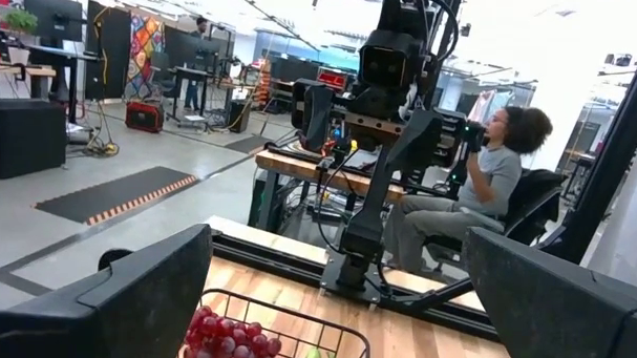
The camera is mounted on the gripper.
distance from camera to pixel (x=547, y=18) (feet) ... 13.8
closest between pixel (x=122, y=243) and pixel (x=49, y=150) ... pixel (x=122, y=243)
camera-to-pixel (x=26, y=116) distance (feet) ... 8.3
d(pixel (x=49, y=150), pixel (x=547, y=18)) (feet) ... 18.2
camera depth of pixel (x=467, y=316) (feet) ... 2.3
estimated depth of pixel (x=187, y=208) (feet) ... 9.0
